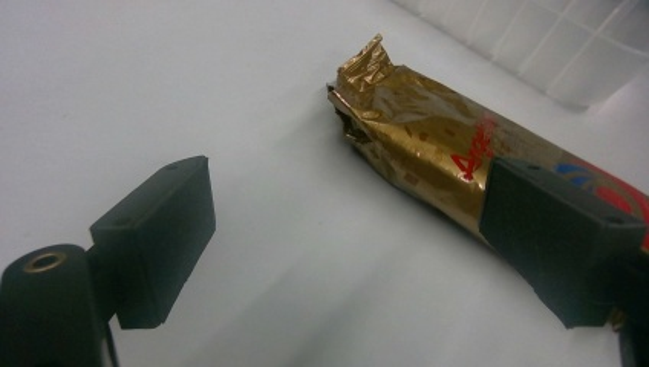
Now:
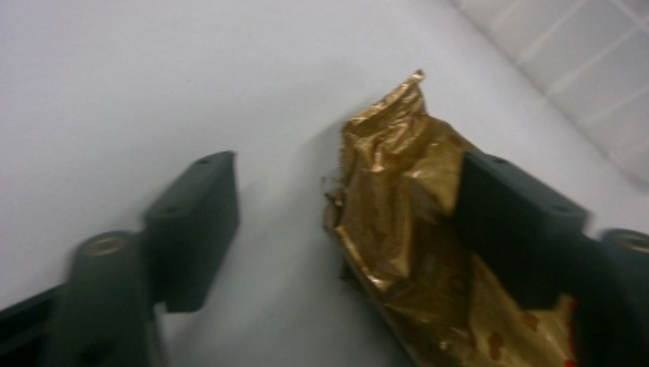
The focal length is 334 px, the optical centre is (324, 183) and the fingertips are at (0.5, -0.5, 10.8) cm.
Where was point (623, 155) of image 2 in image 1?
[558, 91]
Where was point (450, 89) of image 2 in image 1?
[415, 60]
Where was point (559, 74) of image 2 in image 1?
[493, 43]
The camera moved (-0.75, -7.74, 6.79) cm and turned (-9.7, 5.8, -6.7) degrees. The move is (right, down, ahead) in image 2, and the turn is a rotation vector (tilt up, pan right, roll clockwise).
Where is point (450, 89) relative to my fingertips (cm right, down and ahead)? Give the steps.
Same point in image 1: (415, 60)
Lens distortion: small
Corrected for the turn = (415, 60) rotated by (9.7, -5.8, 6.7) degrees = (403, 6)
Shift in y = 6 − 89 = -83 px
Pixels from centre = 6 − 183 = -177 px
Depth = (focal length × move down − pixels from centre × move ahead) / shift = (334 × (-7.74) − (-177) × 6.79) / (-83) = (-2585.16 − (-1201.83)) / (-83) = -1383.33 / (-83) = 16.7 cm
Right of the camera = (x − centre x) × depth / focal length = (450 − 324) × 16.7 / 334 = 6.3 cm
Down from the camera = (y − centre y) × depth / focal length = (89 − 183) × 16.7 / 334 = -4.7 cm
Offset = (right, down, depth) − fingertips = (6.3, -4.7, 16.7) − (0.5, -0.5, 10.8) = (5.8, -4.2, 5.9) cm
Between the fingers? no
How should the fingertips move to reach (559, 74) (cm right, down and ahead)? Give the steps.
Same point in image 1: (493, 43)
Lens distortion: small
Corrected for the turn = (493, 43) rotated by (9.7, -5.8, 6.7) degrees = (483, 0)
Shift in x = 483 − 559 = -76 px
Pixels from centre = 483 − 324 = 159 px
Depth = (focal length × move right − pixels from centre × move ahead) / shift = (334 × (-0.75) − 159 × 6.79) / (-76) = (-250.5 − 1079.61) / (-76) = -1330.11 / (-76) = 17.5 cm
Right of the camera ≈ 12.5 cm
Down from the camera ≈ -5.8 cm
Offset = (right, down, depth) − fingertips = (12.5, -5.8, 17.5) − (0.5, -0.5, 10.8) = (12.0, -5.3, 6.7) cm
Between the fingers? no
